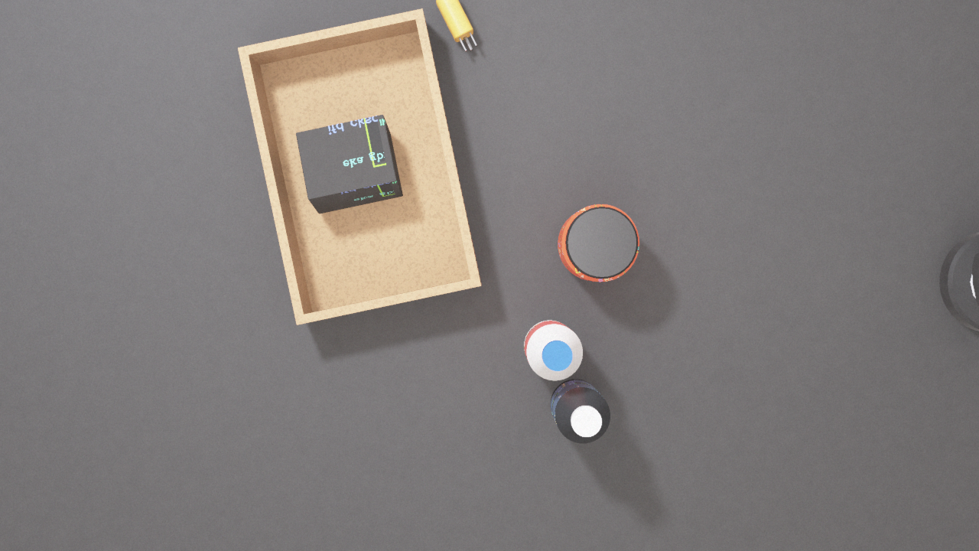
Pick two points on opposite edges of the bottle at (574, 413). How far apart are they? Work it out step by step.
Physical size: about 5.4 cm
Endpoints: (557, 425), (601, 396)
Size in the image = sqrt((601 - 557)^2 + (425 - 396)^2) = 53 px
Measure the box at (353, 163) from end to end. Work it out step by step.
Physical size: about 9.7 cm
Endpoints: (304, 174), (394, 155)
Size in the image = sqrt((394 - 304)^2 + (174 - 155)^2) = 92 px
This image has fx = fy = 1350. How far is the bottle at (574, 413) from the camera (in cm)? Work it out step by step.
Depth = focal length * physical size / size in the image = 1350 * 5.4 / 53 = 137.5 cm
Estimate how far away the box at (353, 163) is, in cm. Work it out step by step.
Depth = focal length * physical size / size in the image = 1350 * 9.7 / 92 = 142.3 cm
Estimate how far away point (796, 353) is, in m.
1.505
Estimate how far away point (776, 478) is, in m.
1.505
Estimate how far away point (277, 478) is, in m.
1.505
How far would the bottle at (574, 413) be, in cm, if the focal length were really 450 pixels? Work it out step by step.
Depth = focal length * physical size / size in the image = 450 * 5.4 / 53 = 45.8 cm
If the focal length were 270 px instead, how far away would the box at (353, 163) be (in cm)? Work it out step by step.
Depth = focal length * physical size / size in the image = 270 * 9.7 / 92 = 28.5 cm
